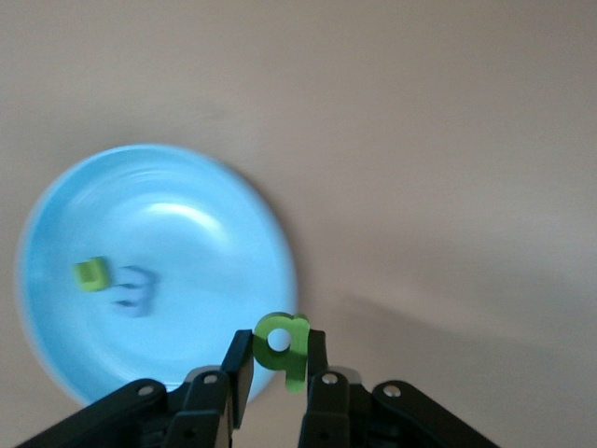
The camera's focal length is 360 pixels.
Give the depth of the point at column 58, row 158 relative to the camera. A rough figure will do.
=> 277 millimeters
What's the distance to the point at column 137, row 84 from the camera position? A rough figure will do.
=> 263 millimeters
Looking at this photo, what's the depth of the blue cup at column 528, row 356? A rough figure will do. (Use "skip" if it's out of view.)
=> skip
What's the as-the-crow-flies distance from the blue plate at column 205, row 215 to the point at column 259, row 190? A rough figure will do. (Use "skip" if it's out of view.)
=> 42 millimeters
